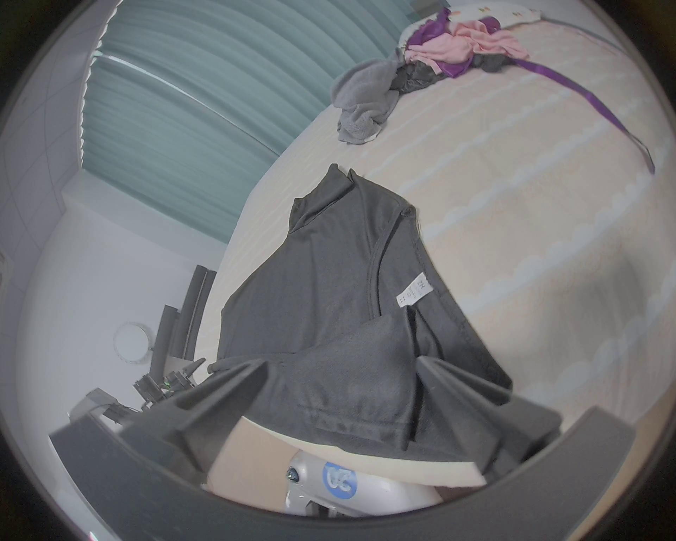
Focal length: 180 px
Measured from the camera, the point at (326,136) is 539mm away.
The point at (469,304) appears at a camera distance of 115mm.
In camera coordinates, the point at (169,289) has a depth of 1752mm.
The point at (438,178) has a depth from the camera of 174mm.
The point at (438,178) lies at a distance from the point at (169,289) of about 2724mm.
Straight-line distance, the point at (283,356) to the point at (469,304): 234mm.
